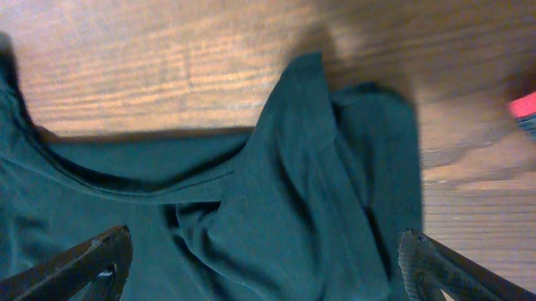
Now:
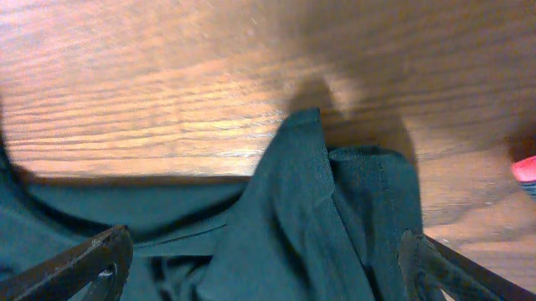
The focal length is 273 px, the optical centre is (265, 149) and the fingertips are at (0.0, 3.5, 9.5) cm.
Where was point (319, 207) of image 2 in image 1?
[322, 151]
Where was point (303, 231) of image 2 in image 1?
[306, 174]
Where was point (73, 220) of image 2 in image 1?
[93, 174]
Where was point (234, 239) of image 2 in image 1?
[241, 184]
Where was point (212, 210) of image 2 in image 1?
[220, 158]
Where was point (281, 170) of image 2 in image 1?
[285, 115]
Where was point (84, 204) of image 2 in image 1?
[102, 159]
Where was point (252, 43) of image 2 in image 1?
out of view
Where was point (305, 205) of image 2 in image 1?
[308, 149]
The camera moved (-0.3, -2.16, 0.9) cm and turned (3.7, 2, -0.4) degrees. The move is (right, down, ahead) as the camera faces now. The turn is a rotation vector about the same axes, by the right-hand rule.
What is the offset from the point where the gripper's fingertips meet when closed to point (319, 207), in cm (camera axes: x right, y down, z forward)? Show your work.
Match in image 1: (322, 151)
Lens distortion: small
Without the rotation = (322, 151) rotated by (-3.7, -2, 0.4) degrees = (312, 169)
Parallax in y = 169 - 207 = -38 px
Pixels from centre = 169 - 149 = 20 px
Depth = (focal length * move down - pixels from centre * move ahead) / parallax = (273 * (-2.16) - 20 * 0.9) / (-38) = (-589.68 - 18) / (-38) = -607.68 / (-38) = 16.0 cm
Right of the camera = (x - centre x) * depth / focal length = (319 - 265) * 16.0 / 273 = 3.2 cm
Down from the camera = (y - centre y) * depth / focal length = (207 - 149) * 16.0 / 273 = 3.4 cm
Offset = (right, down, depth) - fingertips = (3.2, 3.4, 16.0) - (0.0, 3.5, 9.5) = (3.2, -0.1, 6.5) cm
Is that point where the fingertips would close? no
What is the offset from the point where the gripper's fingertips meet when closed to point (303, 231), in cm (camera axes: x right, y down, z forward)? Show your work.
Match in image 1: (306, 174)
Lens distortion: small
Without the rotation = (306, 174) rotated by (-3.7, -2, 0.4) degrees = (296, 192)
Parallax in y = 192 - 231 = -39 px
Pixels from centre = 192 - 149 = 43 px
Depth = (focal length * move down - pixels from centre * move ahead) / parallax = (273 * (-2.16) - 43 * 0.9) / (-39) = (-589.68 - 38.7) / (-39) = -628.38 / (-39) = 16.1 cm
Right of the camera = (x - centre x) * depth / focal length = (303 - 265) * 16.1 / 273 = 2.2 cm
Down from the camera = (y - centre y) * depth / focal length = (231 - 149) * 16.1 / 273 = 4.8 cm
Offset = (right, down, depth) - fingertips = (2.2, 4.8, 16.1) - (0.0, 3.5, 9.5) = (2.2, 1.3, 6.6) cm
Is that point where the fingertips would close? no
